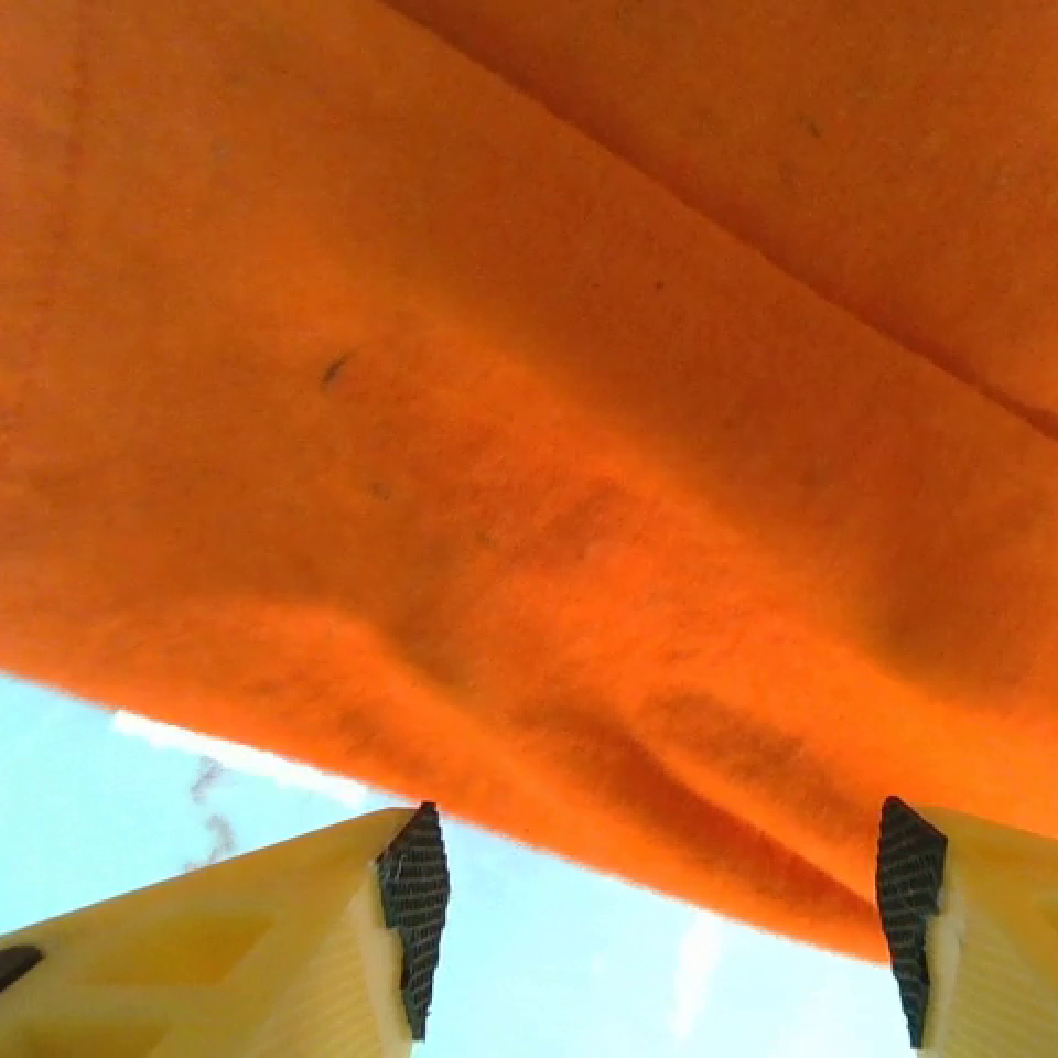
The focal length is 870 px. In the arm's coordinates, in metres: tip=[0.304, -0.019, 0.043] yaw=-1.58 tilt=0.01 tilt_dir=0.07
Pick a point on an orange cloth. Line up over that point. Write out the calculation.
Orange cloth: at (646, 430)
Where the gripper would land: (657, 720)
Gap right in the picture ≈ 0.000 m
Gap up in the picture ≈ 0.039 m
Picture right, in the arm's axes = (cos(yaw), sin(yaw)) = (cos(-1.58), sin(-1.58)) = (-0.009, -1.000)
Picture up, in the arm's axes = (-sin(yaw), cos(yaw)) = (1.000, -0.009)
Move = gap right × picture right + gap up × picture up = 0.000 × (-0.009, -1.000) + 0.039 × (1.000, -0.009) = (0.039, 0.000) m
Target = tip + move = (0.304, -0.019) + (0.039, 0.000) = (0.343, -0.019) m
Length of the move = √(0.039² + 0.000²) = 0.039 m
Lined up to begin with (within 0.02 m)? 0.039 ≥ 0.02, so no
